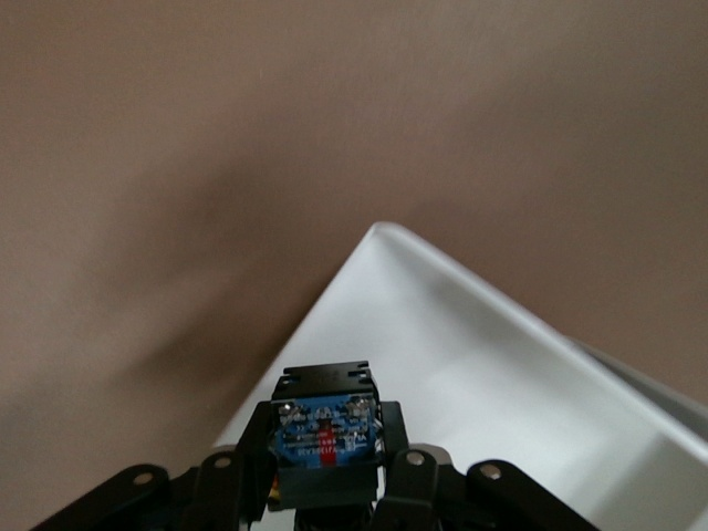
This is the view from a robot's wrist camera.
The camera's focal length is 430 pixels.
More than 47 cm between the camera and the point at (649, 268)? nope
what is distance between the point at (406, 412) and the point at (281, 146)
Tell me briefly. Measured point to point, the point at (406, 412) and the point at (281, 146) are 19.6 cm apart.
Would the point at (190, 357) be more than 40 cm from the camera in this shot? nope
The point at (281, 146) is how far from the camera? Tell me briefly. Seen from the camera, the point at (281, 146) lies at a depth of 27.5 cm.
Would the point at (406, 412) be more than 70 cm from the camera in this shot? nope
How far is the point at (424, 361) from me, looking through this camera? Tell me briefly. The point at (424, 361) sits 29.0 cm from the camera.
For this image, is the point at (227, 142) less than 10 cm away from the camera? nope
